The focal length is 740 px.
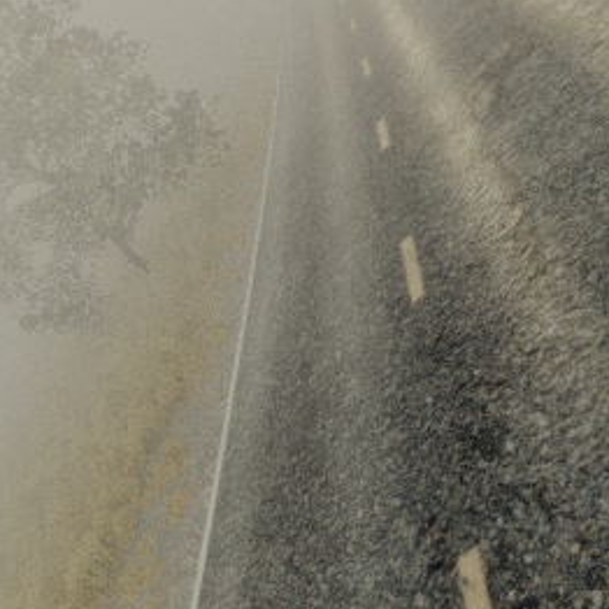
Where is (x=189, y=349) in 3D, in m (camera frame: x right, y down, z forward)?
(-2.40, 0.98, 15.06)

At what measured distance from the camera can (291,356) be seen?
9.93 metres

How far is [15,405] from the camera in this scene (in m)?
32.5

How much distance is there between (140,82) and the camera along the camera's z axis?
86.0ft

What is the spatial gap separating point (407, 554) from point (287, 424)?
342cm

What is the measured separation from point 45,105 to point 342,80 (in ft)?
28.0

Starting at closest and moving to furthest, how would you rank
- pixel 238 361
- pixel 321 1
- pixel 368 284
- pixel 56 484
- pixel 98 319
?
pixel 368 284, pixel 238 361, pixel 56 484, pixel 98 319, pixel 321 1

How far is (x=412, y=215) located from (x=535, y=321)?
3.75 metres

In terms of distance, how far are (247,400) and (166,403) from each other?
4.28m

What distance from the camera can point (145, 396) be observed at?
14691mm

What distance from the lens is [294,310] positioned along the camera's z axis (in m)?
11.1

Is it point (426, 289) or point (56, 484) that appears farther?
point (56, 484)

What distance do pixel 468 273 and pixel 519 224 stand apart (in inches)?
25.0

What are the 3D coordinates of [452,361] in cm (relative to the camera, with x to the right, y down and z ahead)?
(127, 54, 669)

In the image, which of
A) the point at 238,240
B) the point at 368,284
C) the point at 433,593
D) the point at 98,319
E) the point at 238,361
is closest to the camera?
the point at 433,593

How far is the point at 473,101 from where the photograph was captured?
34.8 ft

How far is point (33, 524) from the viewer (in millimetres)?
15518

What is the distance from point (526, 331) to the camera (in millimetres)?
6143

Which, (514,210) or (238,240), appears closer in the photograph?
(514,210)

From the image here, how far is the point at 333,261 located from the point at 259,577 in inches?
205

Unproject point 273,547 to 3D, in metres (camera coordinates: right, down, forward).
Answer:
(-0.32, 2.40, 7.07)

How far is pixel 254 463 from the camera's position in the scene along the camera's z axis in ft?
28.7
